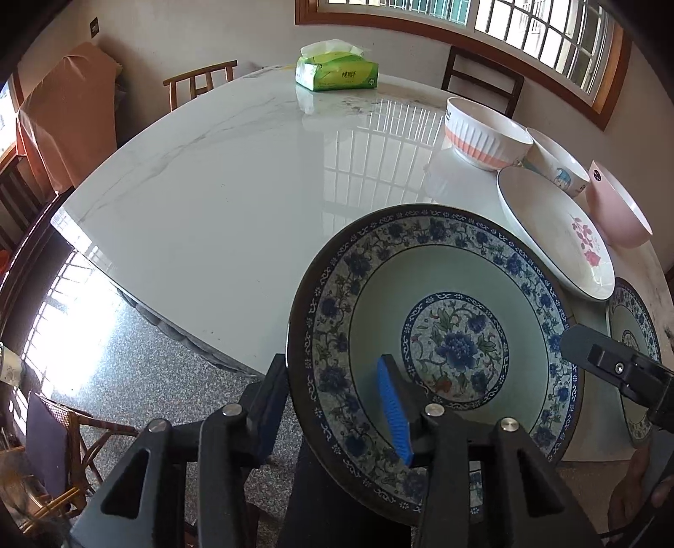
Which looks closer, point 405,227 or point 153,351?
point 405,227

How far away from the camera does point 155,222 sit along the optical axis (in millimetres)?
181

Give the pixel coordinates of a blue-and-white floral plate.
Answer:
[442, 295]

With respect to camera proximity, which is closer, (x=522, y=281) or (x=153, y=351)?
(x=522, y=281)

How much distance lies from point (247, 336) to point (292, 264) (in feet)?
0.176

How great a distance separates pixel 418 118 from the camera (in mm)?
304

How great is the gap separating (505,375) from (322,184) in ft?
0.648

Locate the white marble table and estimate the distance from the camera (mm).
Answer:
(232, 177), 209 mm

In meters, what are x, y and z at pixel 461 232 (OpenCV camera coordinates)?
(0.088, -0.040, 0.157)

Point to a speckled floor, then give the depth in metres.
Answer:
[139, 371], 0.748 metres

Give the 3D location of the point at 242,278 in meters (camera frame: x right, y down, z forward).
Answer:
(-0.056, -0.008, 0.156)

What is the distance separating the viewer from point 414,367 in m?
0.129

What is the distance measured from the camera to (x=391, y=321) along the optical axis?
5.47 inches

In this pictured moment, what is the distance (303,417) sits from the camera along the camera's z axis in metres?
0.098

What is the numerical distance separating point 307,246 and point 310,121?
0.687 ft

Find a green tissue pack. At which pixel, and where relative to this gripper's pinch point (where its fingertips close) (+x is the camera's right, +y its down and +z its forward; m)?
(337, 72), offset (0.009, -0.405, 0.190)

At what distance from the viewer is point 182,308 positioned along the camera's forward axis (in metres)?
0.144

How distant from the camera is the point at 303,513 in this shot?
14.6 centimetres

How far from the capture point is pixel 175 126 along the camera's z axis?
291mm

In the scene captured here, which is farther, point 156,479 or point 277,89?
point 277,89

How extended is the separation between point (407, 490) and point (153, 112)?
2.261m
